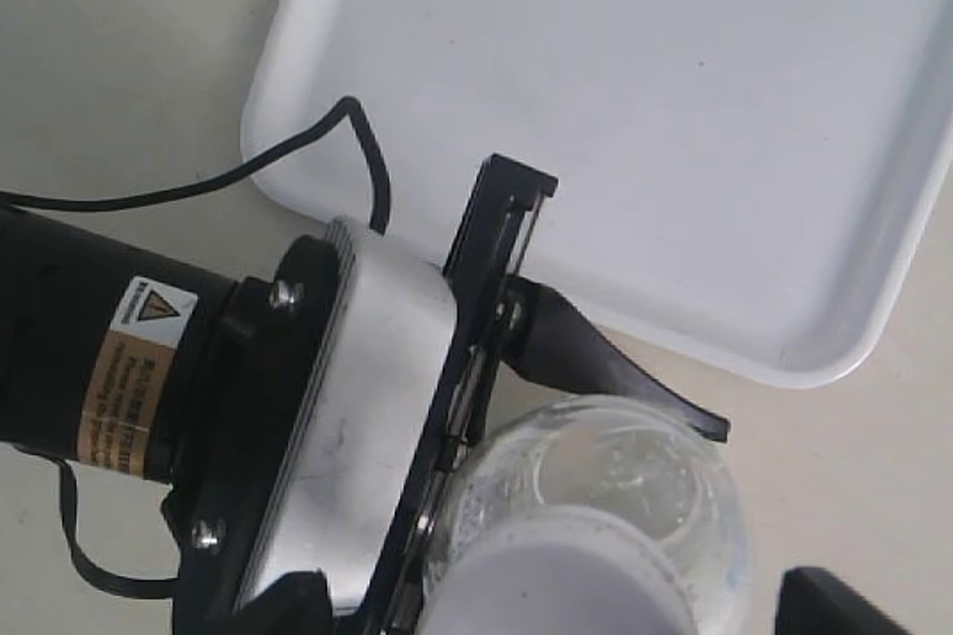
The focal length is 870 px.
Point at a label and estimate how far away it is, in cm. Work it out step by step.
Pixel: (152, 317)
Edges: (103, 467), (161, 284)
Apparent size = √((161 − 103)² + (467 − 284)²) = 192 px
Physical size ≈ 4.6 cm
Depth = focal length × physical size ÷ apparent size = 870 × 4.6 ÷ 192 = 20.8 cm
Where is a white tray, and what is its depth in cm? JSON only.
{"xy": [749, 150], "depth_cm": 33.6}
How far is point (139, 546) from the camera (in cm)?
37.6
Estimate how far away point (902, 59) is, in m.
0.328
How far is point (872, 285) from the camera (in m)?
0.327
